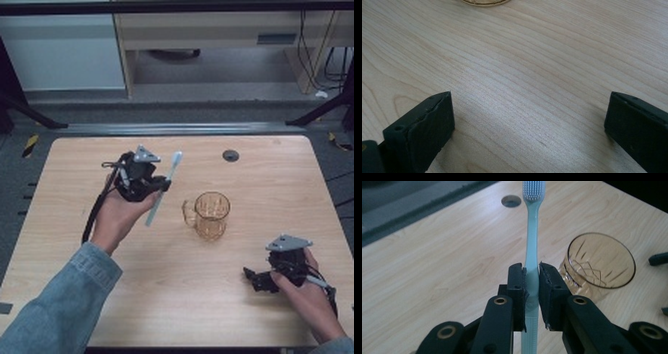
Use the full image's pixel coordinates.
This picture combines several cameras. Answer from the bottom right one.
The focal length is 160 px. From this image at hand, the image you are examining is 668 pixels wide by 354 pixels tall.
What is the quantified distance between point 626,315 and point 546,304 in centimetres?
23.5

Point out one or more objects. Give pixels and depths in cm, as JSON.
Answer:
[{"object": "toothbrush", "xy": [532, 253], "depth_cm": 9.8}]

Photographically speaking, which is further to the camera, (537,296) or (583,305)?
(537,296)

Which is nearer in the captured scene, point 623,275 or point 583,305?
point 583,305

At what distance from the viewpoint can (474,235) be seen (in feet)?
1.08

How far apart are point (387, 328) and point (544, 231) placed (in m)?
0.32

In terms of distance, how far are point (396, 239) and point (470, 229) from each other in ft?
0.50

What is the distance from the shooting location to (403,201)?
130.6 centimetres

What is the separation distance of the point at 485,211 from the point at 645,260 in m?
0.35

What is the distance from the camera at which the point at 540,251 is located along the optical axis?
309 millimetres

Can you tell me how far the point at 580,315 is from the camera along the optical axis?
0.06 metres

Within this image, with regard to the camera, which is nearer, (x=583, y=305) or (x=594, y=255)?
(x=583, y=305)

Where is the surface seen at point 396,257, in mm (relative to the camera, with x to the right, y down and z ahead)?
(-228, -19, 299)

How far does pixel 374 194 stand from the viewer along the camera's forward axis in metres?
1.35

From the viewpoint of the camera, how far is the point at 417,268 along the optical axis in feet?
0.94

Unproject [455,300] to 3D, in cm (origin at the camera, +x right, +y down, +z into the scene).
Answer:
(-9.8, 5.4, 25.8)

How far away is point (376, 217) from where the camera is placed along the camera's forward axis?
1.21 meters

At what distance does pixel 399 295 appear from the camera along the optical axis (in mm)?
261
